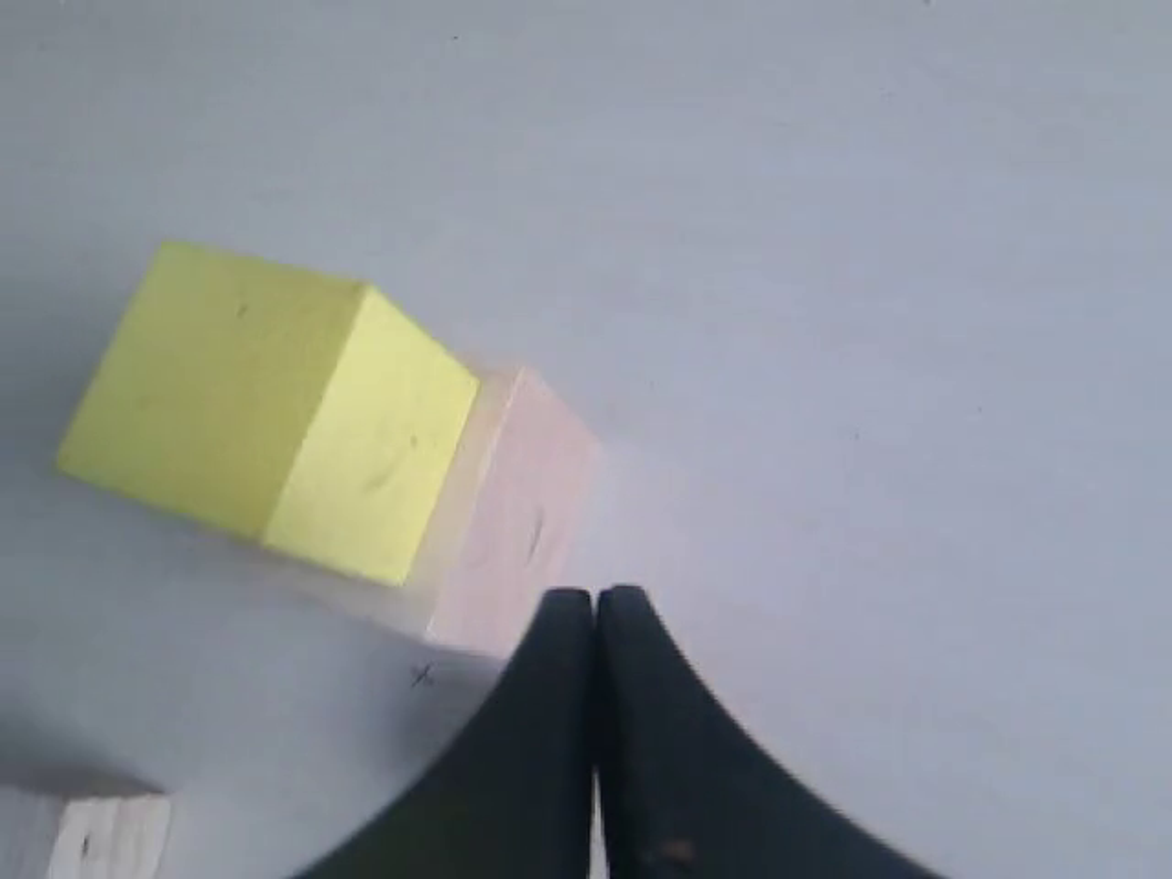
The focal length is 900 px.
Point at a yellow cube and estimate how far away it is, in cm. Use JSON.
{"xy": [270, 403], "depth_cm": 18.5}
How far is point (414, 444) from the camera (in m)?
0.215
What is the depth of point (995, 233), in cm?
29.1
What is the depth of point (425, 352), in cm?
21.0
